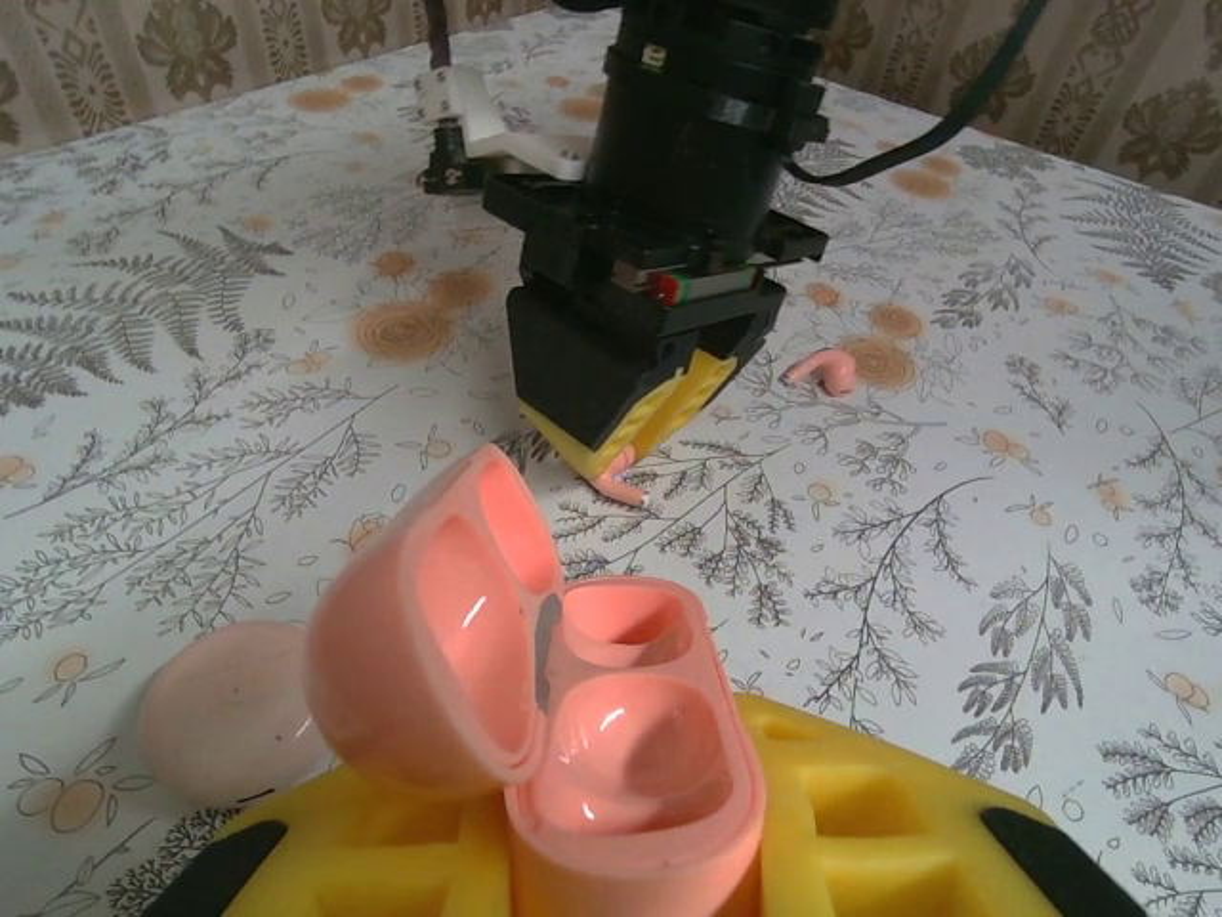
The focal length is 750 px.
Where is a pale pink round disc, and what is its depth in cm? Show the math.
Location: (226, 709)
Endpoints: (212, 632), (244, 799)
Size in pixels = √((244 - 212)² + (799 - 632)²) = 170 px
Real size ≈ 4.6 cm
Depth = focal length · real size / size in pixels = 750 · 4.6 / 170 = 20.3 cm
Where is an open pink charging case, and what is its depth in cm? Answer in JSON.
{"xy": [631, 755], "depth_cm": 7.0}
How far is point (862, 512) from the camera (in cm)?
28.6
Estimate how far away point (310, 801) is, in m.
0.07
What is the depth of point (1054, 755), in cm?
22.4
